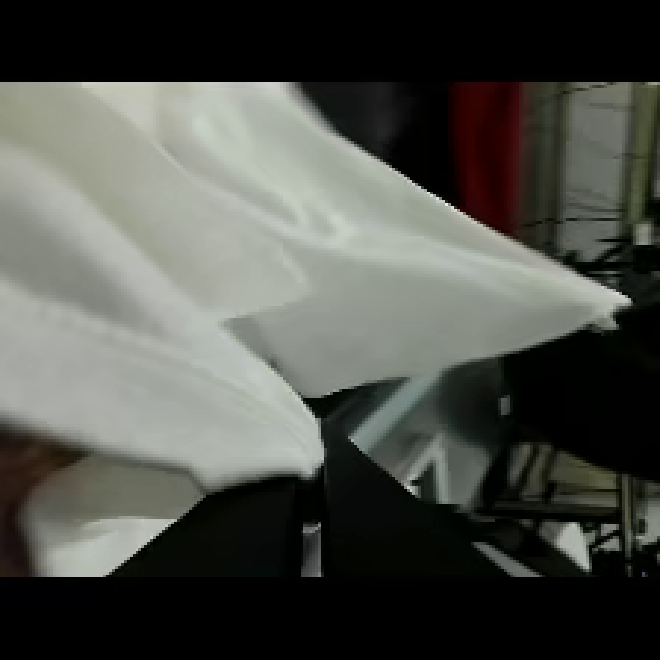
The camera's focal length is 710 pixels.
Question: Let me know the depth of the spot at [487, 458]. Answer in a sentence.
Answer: Seen from the camera, the spot at [487, 458] lies at a depth of 119.4 centimetres.

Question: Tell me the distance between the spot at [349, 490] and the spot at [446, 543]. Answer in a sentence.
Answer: The real-world distance between the spot at [349, 490] and the spot at [446, 543] is approximately 2.4 centimetres.

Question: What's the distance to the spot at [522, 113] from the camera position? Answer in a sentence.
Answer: The camera is separated from the spot at [522, 113] by 86.0 centimetres.

